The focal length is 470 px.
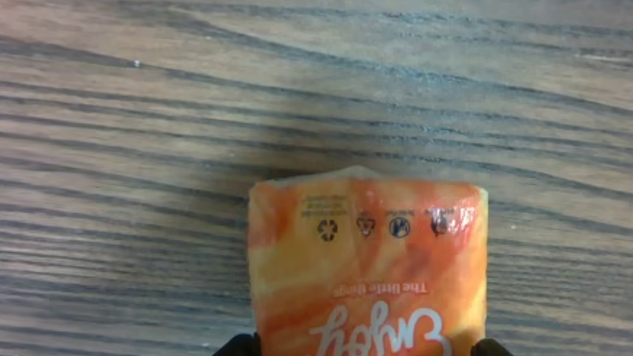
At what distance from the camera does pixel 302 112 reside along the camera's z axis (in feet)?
0.41

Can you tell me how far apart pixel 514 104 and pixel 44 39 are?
0.12 m

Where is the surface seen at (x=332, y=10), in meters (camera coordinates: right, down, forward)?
(0.005, -0.043, 0.123)

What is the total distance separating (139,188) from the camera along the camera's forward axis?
127 millimetres

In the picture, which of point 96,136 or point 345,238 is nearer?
point 345,238

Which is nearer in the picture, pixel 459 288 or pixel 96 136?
pixel 459 288

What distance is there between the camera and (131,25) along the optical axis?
126mm

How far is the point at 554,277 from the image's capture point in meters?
0.12

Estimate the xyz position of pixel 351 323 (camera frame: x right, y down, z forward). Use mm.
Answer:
(7, 28, 89)

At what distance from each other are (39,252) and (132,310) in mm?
28

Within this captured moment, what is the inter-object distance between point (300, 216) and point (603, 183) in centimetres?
8.7

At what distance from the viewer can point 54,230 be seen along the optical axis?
129 mm

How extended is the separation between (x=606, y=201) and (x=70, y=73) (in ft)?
0.48

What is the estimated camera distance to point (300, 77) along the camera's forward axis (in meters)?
0.12

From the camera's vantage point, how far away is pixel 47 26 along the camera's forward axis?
12.7cm

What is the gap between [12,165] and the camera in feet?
0.42

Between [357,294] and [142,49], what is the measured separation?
0.276 feet

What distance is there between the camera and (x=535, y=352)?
123mm

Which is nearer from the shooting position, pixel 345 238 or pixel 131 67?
pixel 345 238

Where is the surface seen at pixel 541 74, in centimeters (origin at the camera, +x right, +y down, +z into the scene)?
(6.0, -2.8, 12.0)

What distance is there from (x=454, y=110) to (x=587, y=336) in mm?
73
